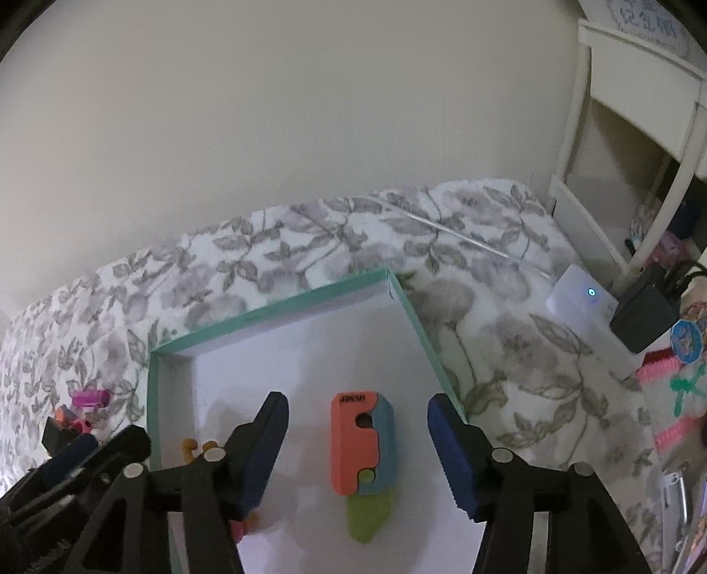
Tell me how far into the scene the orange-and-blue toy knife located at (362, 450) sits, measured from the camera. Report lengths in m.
0.160 m
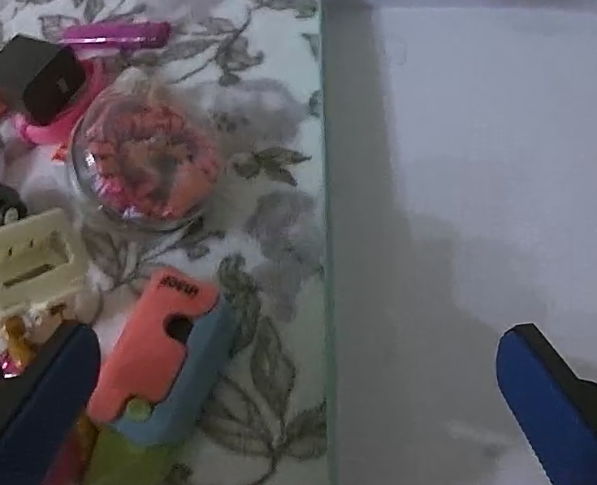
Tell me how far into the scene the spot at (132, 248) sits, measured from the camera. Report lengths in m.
0.228 m
